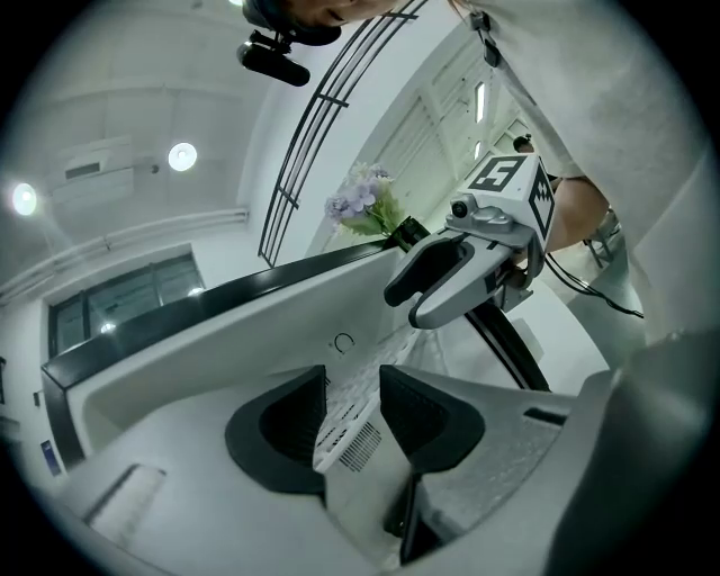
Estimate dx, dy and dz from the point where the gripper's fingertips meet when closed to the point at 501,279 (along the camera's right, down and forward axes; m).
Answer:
(0.127, -0.059, 0.022)

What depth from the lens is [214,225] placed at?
9.667 ft

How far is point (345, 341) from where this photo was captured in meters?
0.357

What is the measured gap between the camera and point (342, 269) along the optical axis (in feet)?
0.558

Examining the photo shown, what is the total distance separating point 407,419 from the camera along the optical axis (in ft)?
0.236

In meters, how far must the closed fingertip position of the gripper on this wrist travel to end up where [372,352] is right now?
0.273

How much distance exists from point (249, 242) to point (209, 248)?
2.778 ft

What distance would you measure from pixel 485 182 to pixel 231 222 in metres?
4.506

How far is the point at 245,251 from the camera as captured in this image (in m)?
3.156

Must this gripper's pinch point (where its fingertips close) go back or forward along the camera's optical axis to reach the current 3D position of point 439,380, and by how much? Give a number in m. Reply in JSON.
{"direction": "back", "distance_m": 0.042}

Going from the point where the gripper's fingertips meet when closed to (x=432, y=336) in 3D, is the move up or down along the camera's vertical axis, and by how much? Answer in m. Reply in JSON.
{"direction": "down", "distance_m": 0.040}

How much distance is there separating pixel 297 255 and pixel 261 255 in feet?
4.130

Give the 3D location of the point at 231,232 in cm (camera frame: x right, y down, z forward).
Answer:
(-284.2, -119.9, 317.8)

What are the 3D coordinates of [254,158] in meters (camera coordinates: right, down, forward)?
(-2.085, -2.582, 2.614)

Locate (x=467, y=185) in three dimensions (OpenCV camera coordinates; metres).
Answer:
(0.119, -0.110, 0.150)

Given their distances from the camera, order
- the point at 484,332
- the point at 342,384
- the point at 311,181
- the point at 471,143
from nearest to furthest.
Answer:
1. the point at 484,332
2. the point at 342,384
3. the point at 311,181
4. the point at 471,143

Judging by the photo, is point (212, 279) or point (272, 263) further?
point (272, 263)

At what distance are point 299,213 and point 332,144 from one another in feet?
3.524

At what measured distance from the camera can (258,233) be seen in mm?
3243

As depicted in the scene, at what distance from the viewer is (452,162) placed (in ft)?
10.924

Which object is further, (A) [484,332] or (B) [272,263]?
(B) [272,263]

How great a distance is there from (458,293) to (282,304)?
128 millimetres

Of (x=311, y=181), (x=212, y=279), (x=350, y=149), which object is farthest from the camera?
(x=212, y=279)

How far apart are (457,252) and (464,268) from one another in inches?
2.04

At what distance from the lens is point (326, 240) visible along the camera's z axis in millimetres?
2652

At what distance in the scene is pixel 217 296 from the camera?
88 millimetres
